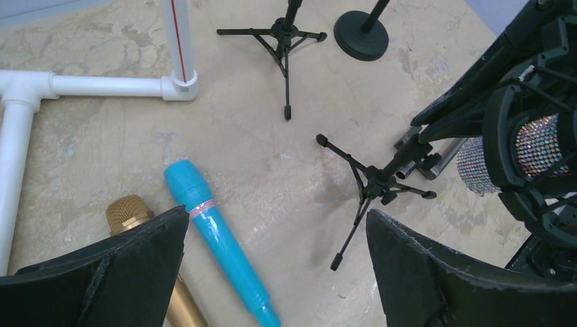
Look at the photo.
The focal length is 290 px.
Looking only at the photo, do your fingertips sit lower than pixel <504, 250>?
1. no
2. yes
1.
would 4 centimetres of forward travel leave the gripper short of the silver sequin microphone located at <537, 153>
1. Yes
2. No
2.
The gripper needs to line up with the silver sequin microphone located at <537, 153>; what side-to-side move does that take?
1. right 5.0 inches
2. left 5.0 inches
1.
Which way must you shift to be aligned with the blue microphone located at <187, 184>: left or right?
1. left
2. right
1.
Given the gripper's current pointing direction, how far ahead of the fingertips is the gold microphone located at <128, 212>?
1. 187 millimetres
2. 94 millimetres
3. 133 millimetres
2.
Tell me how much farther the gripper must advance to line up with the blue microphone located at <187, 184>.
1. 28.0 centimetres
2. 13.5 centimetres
2.
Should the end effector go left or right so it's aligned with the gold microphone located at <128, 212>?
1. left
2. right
1.
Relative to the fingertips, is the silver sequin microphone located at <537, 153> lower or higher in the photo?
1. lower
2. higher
2.
